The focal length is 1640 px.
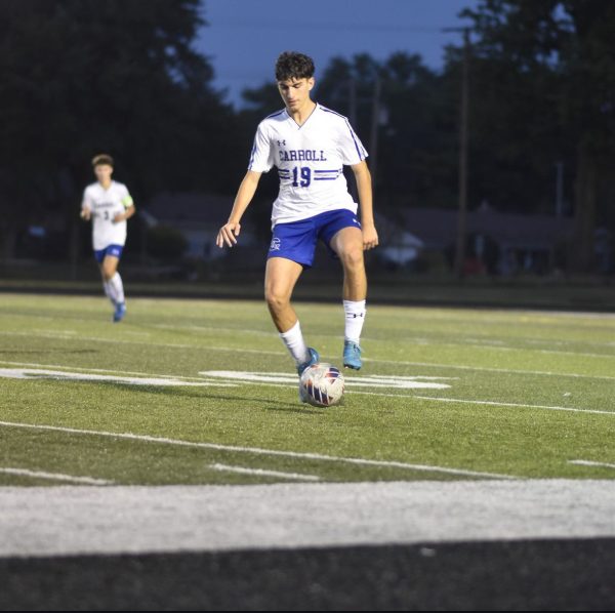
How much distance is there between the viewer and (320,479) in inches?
297

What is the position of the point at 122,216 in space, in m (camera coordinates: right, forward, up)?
(-2.59, 23.00, 1.25)

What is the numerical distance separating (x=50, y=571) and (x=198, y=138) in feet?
217

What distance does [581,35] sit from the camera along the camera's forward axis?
2463 inches

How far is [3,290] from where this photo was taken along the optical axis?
40.7 metres

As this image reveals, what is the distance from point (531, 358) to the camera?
17750 mm

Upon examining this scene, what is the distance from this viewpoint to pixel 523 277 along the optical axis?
72.6 metres

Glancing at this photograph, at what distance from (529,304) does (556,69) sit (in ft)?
85.5

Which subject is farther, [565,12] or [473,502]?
[565,12]

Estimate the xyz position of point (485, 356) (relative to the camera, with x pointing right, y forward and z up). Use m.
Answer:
(1.93, 17.88, -0.54)

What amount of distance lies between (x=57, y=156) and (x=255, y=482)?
2504 inches

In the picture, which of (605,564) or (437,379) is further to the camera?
(437,379)

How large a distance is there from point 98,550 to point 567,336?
18.2m

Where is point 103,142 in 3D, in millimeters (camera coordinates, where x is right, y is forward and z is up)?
(-8309, 66812, 6643)

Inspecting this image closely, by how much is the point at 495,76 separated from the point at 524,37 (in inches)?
106

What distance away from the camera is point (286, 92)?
11.1m

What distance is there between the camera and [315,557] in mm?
5594

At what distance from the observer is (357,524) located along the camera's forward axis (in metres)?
6.23

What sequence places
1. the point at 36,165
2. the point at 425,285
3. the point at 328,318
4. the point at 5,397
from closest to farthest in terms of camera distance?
the point at 5,397 → the point at 328,318 → the point at 425,285 → the point at 36,165

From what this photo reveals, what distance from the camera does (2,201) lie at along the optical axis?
247ft

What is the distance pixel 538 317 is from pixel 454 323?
3.86m

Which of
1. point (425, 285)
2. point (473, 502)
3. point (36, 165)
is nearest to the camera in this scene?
point (473, 502)

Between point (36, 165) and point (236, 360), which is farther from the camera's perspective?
point (36, 165)
